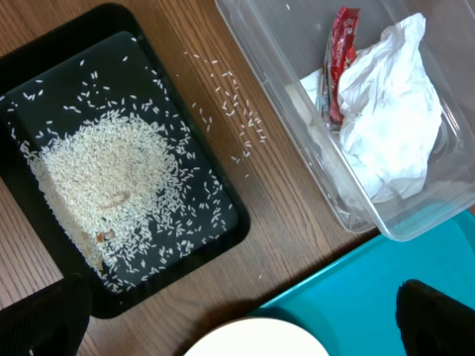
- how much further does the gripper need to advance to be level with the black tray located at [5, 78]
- 26.7 cm
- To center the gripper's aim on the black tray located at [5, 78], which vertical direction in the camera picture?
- Up
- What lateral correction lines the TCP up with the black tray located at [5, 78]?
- Left: 24.7 cm
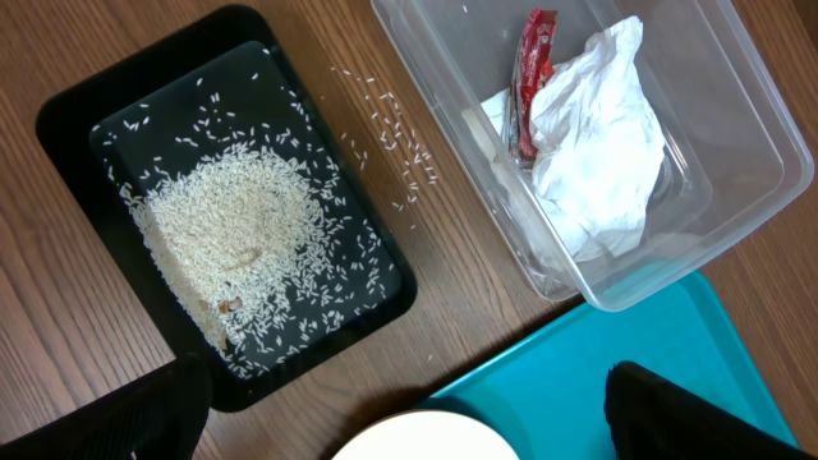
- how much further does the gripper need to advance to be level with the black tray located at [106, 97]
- 26.1 cm
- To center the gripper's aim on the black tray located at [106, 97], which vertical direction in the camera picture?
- Up
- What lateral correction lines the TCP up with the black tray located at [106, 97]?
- Left: 23.6 cm
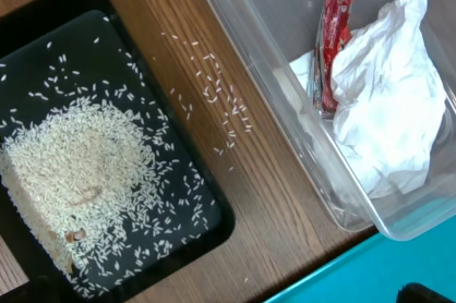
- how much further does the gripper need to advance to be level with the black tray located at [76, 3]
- 29.5 cm
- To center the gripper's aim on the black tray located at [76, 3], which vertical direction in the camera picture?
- Up
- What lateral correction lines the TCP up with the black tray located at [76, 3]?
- Left: 14.3 cm
